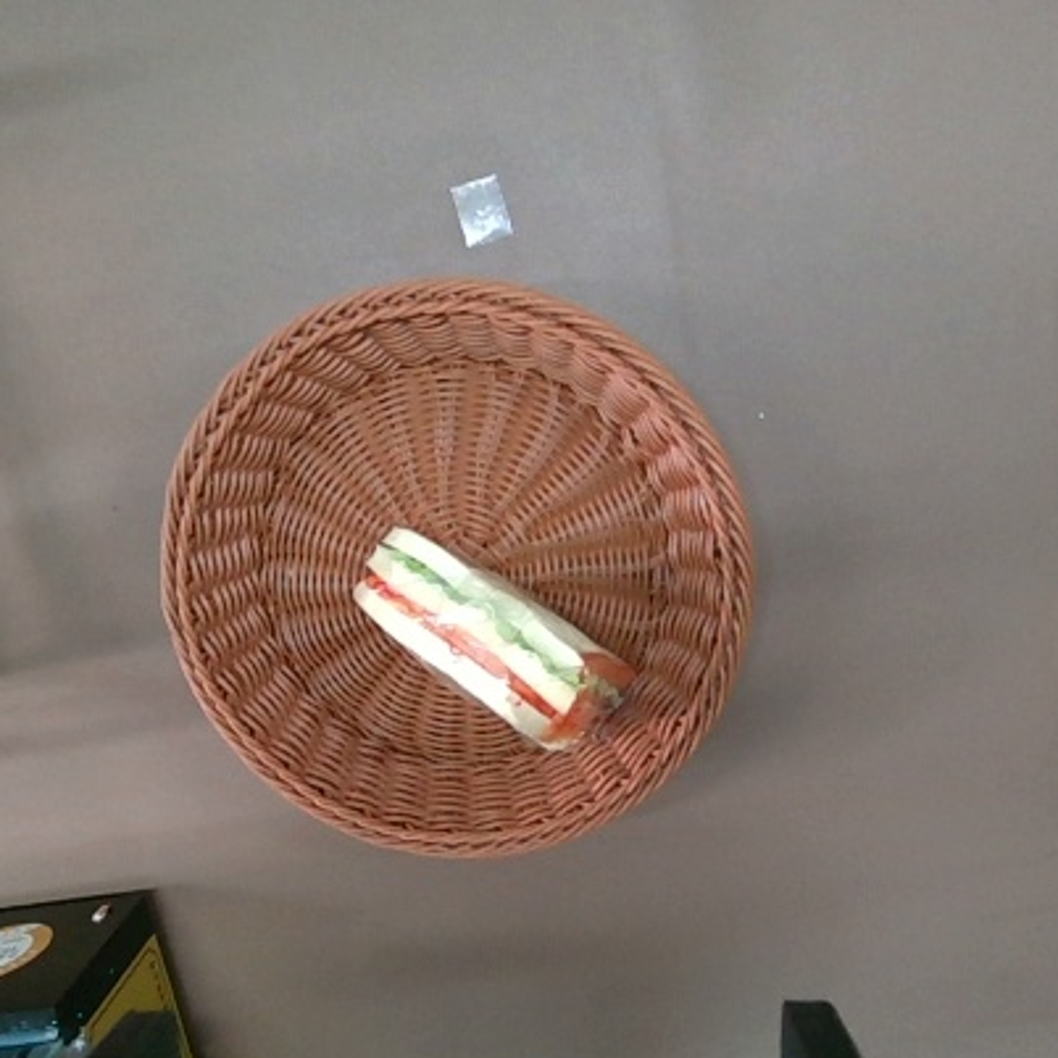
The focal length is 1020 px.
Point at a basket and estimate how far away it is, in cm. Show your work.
Location: (267, 527)
Endpoints: (161, 568), (751, 568)
Size in pixels = 751 − 161 = 590 px
Physical size ≈ 29.4 cm
Depth = focal length × physical size ÷ size in pixels = 1020 × 29.4 ÷ 590 = 50.8 cm
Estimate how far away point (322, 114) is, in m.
0.507
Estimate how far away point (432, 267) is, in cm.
52.4
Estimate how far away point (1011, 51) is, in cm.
49.0
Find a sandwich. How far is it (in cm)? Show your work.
Location: (493, 640)
Endpoints: (455, 686), (520, 593)
Size in pixels = √((520 − 455)² + (686 − 593)²) = 113 px
Physical size ≈ 5.3 cm
Depth = focal length × physical size ÷ size in pixels = 1020 × 5.3 ÷ 113 = 47.8 cm
